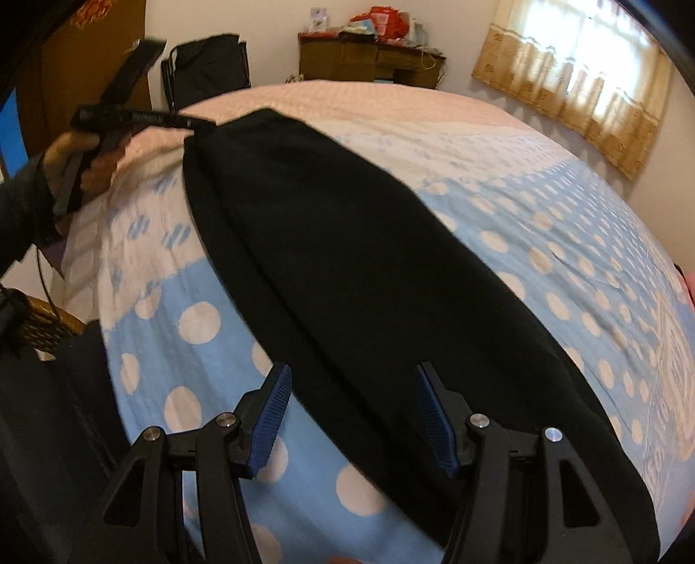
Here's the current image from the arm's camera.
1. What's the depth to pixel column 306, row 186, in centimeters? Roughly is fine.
21 centimeters
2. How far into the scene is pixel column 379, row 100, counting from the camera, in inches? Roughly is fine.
19 inches
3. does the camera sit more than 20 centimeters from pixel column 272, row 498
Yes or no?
No
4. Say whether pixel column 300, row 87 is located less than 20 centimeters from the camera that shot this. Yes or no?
No
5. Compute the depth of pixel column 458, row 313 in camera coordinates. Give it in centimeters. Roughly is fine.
16 centimeters
